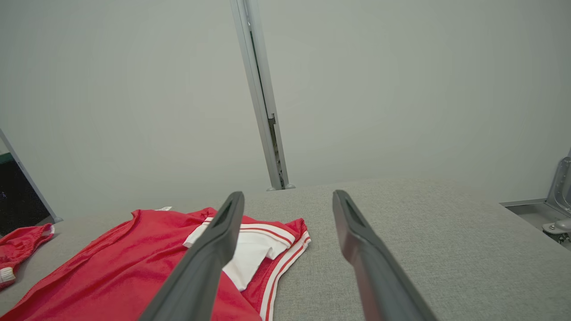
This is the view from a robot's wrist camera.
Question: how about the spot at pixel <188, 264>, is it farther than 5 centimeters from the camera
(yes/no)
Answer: yes

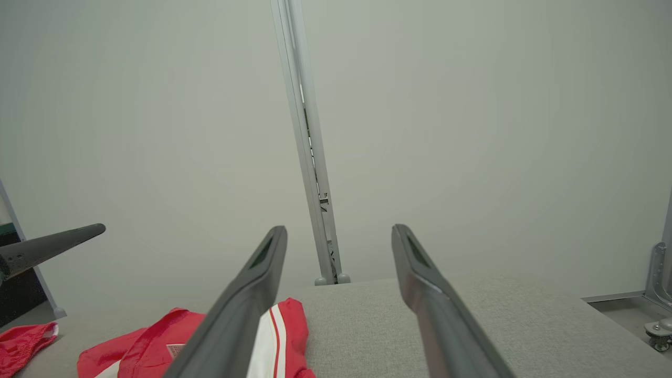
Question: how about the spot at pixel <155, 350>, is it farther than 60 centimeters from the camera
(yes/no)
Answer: no

